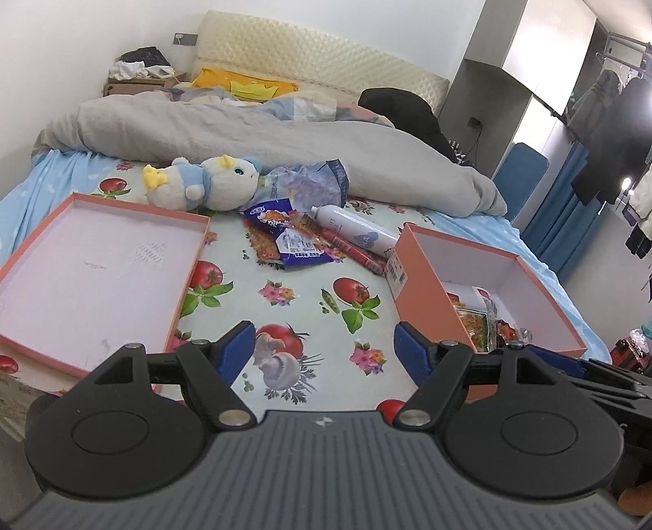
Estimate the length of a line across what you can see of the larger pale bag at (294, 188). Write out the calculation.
Actual span ≈ 21.6 cm
Endpoints: (254, 193), (349, 182)
Span in pixels = √((349 − 254)² + (193 − 182)²) = 96 px
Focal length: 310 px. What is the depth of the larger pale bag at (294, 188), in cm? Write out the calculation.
Depth = focal length × actual span / span in pixels = 310 × 21.6 / 96 = 69.8 cm
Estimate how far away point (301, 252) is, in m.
0.562
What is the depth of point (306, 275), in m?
0.544
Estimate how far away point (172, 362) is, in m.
0.084
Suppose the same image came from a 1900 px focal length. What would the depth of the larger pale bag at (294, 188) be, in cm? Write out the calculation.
Depth = focal length × actual span / span in pixels = 1900 × 21.6 / 96 = 427.5 cm
